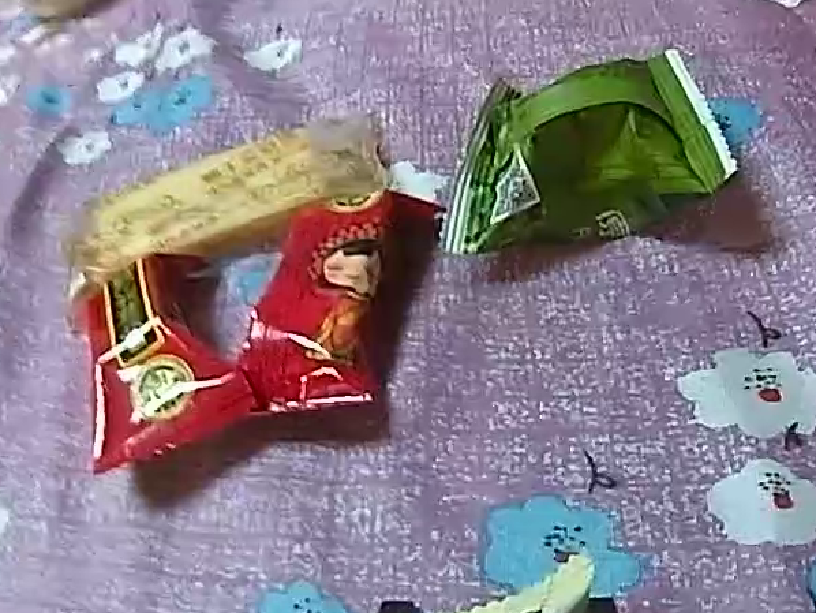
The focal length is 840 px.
Prompt: which way should the tan bar packet seen at 234,193 move sideways to be horizontally centered in the image? one word please.
Response: right

Prompt: To get the tan bar packet seen at 234,193 over to the green packet seen at 587,159, would it have to go right or left in the image?
Response: right

Prompt: Given a 8cm finger opening, is the green packet seen at 587,159 too wide?
Response: nope

